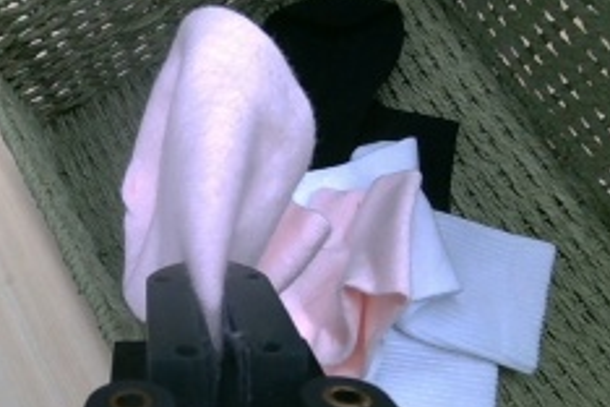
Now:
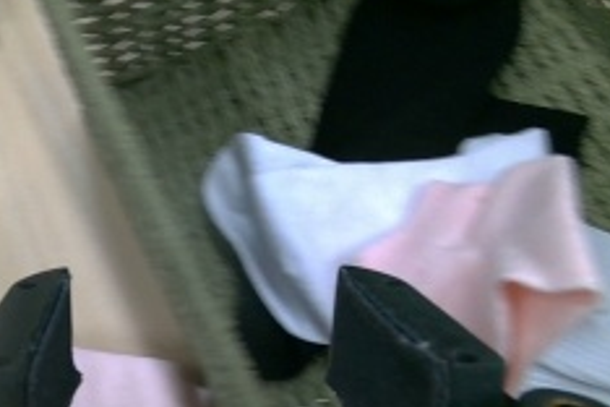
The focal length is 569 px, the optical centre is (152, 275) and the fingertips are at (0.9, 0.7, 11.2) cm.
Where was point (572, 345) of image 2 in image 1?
[436, 319]
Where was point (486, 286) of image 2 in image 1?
[342, 286]
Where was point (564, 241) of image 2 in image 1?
[394, 251]
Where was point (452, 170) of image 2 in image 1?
[339, 178]
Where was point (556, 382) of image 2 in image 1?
[425, 351]
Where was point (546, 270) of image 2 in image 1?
[377, 276]
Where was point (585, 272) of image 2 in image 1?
[401, 279]
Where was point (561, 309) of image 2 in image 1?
[388, 306]
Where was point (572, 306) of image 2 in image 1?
[394, 305]
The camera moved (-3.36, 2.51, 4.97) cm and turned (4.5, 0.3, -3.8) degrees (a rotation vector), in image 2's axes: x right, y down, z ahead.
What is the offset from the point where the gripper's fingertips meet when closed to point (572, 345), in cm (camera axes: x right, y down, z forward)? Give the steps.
Match in image 1: (436, 319)
Lens distortion: small
Corrected for the turn = (436, 319) rotated by (-4.5, -0.3, 3.8) degrees = (430, 383)
Shift in x = 430 - 572 = -142 px
Pixels from centre = 430 - 152 = 278 px
Depth = (focal length * move right - pixels from centre * move ahead) / shift = (569 * (-3.36) - 278 * 4.97) / (-142) = (-1911.84 - 1381.66) / (-142) = -3293.5 / (-142) = 23.2 cm
Right of the camera: about 17.3 cm
Down from the camera: about 2.9 cm
From the fingertips = (right, down, depth) - fingertips = (17.3, 2.9, 23.2) - (0.9, 0.7, 11.2) = (16.4, 2.2, 12.0) cm
Between the fingers? no
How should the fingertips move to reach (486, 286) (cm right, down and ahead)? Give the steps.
Match in image 1: (342, 286)
Lens distortion: small
Corrected for the turn = (342, 286) rotated by (-4.5, -0.3, 3.8) degrees = (337, 343)
Shift in x = 337 - 486 = -149 px
Pixels from centre = 337 - 152 = 185 px
Depth = (focal length * move right - pixels from centre * move ahead) / shift = (569 * (-3.36) - 185 * 4.97) / (-149) = (-1911.84 - 919.45) / (-149) = -2831.29 / (-149) = 19.0 cm
Right of the camera: about 11.3 cm
Down from the camera: about 0.3 cm
From the fingertips = (right, down, depth) - fingertips = (11.3, 0.3, 19.0) - (0.9, 0.7, 11.2) = (10.4, -0.4, 7.8) cm
Between the fingers? no
